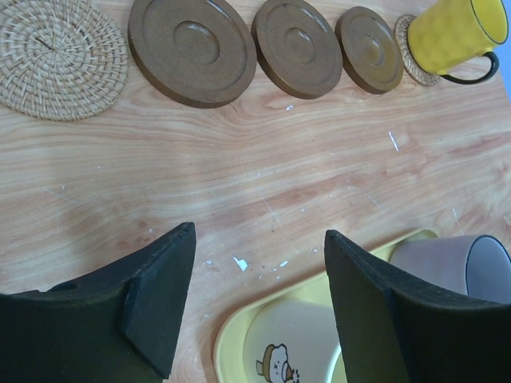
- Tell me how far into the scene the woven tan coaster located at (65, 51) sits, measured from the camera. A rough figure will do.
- 21 centimeters
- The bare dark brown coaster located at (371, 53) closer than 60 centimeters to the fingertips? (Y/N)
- Y
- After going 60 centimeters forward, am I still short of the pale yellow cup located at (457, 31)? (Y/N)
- N
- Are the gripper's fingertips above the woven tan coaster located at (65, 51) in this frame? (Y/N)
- N
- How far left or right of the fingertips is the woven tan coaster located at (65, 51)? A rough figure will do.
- 14 centimeters to the left
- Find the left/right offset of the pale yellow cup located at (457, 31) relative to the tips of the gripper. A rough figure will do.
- 23 centimeters to the right
